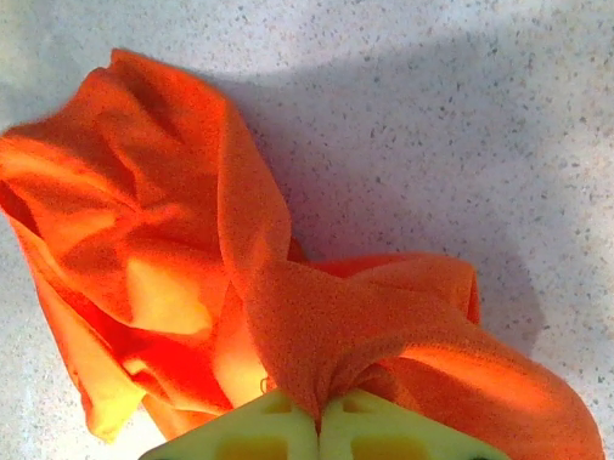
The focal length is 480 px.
how far apart the spot at x=610, y=56 and the spot at x=477, y=272
A) 39.6 cm B) 13.4 cm C) 7.8 cm D) 23.0 cm
Answer: B
how far apart the spot at x=499, y=278 and the spot at x=563, y=172
A) 6.7 cm B) 0.7 cm C) 3.1 cm D) 1.4 cm
Answer: A
how far apart the spot at x=180, y=278 and the spot at x=237, y=170
A) 7.8 cm B) 4.9 cm C) 3.1 cm D) 12.5 cm
Answer: A
